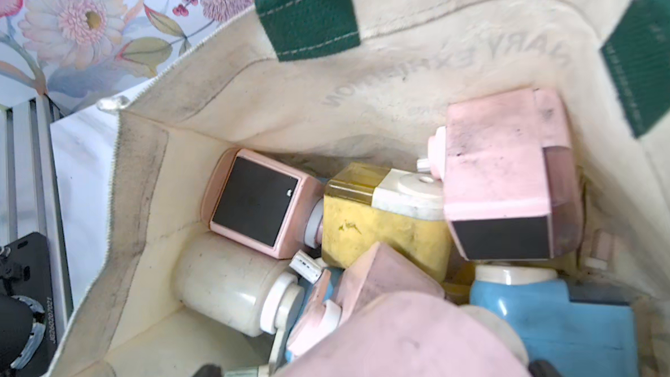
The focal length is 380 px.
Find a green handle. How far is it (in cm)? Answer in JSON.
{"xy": [308, 12], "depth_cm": 15.8}
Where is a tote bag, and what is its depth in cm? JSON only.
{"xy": [196, 99], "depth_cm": 17.7}
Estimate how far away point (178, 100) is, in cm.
17.3
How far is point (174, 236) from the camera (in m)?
0.22
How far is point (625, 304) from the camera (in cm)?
20.1
